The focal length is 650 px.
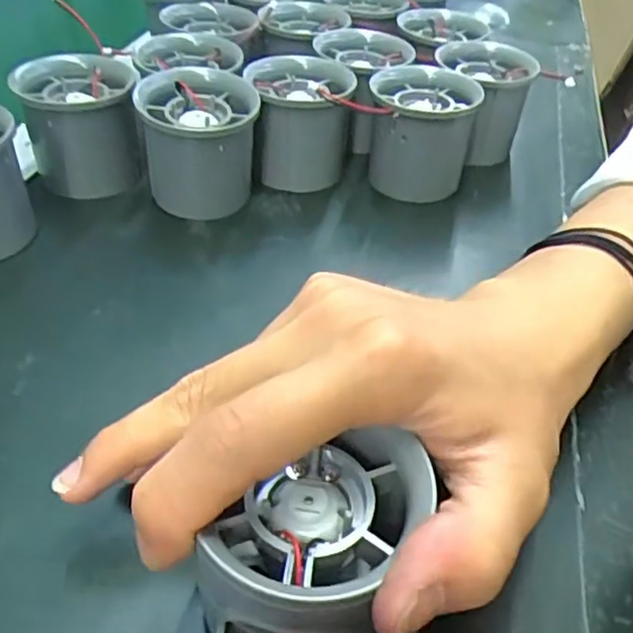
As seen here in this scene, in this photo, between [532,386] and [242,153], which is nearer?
[532,386]

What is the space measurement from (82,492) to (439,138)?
0.23 m

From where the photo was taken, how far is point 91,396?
230mm

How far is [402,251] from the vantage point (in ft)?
1.04

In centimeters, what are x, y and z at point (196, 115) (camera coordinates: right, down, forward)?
(-5.5, -9.3, 30.0)

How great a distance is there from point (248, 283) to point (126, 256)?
0.06 meters

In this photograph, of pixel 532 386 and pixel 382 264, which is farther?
pixel 382 264

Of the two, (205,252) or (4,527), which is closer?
(4,527)

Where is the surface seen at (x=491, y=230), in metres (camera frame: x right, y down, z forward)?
(0.090, -0.044, 0.333)

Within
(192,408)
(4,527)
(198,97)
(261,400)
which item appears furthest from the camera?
(198,97)

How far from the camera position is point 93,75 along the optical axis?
1.052 feet

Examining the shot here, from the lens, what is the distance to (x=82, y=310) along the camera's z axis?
0.26 metres

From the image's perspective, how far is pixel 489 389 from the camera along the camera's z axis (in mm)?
163

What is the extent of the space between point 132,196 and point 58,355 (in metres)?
0.11

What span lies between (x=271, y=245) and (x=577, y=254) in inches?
5.35

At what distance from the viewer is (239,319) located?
265 mm

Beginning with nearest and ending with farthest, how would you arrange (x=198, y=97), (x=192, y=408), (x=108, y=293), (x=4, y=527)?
(x=192, y=408) → (x=4, y=527) → (x=108, y=293) → (x=198, y=97)

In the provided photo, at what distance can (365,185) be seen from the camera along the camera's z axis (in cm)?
34.7

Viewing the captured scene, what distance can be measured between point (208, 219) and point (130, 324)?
0.08 metres

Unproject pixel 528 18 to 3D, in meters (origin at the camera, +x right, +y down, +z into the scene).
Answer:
(0.188, -0.264, 0.575)

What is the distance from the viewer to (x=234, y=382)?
164mm

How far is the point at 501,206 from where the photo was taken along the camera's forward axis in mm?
345

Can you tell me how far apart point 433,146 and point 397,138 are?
18 millimetres
